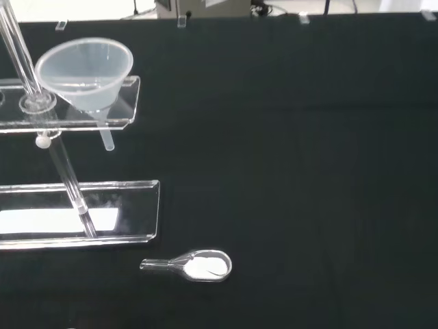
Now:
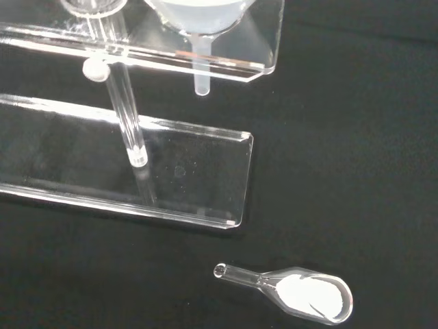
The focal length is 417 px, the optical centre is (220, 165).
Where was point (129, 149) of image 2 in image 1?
[73, 201]
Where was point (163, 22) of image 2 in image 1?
[76, 109]
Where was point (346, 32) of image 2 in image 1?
[216, 110]
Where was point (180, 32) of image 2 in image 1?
[86, 112]
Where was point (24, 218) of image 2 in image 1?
[4, 262]
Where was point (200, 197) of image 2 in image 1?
[127, 225]
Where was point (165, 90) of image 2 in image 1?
[96, 165]
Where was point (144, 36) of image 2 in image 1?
[68, 118]
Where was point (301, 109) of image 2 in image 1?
[191, 160]
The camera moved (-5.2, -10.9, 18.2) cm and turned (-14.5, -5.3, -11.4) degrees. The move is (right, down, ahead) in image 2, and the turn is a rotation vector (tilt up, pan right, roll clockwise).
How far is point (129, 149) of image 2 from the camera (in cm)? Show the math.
Match in image 1: (73, 201)
Lens distortion: small
With the camera's turn undone = (73, 201) rotated by (14.5, 5.3, 11.4) degrees = (119, 70)
Disparity in y = 70 − 149 = -79 px
Pixels from centre = 70 − 165 = -95 px
Depth = (focal length × move down − pixels from centre × move ahead) ÷ disparity = (417 × (-10.9) − (-95) × 18.2) ÷ (-79) = (-4545.3 − (-1729)) ÷ (-79) = -2816.3 ÷ (-79) = 35.6 cm
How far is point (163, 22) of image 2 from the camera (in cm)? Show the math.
Match in image 1: (76, 109)
Lens distortion: small
With the camera's turn undone = (76, 109) rotated by (14.5, 5.3, 11.4) degrees = (134, -27)
Disparity in y = -27 − 22 = -49 px
Pixels from centre = -27 − 165 = -192 px
Depth = (focal length × move down − pixels from centre × move ahead) ÷ disparity = (417 × (-10.9) − (-192) × 18.2) ÷ (-49) = (-4545.3 − (-3494.4)) ÷ (-49) = -1050.9 ÷ (-49) = 21.4 cm
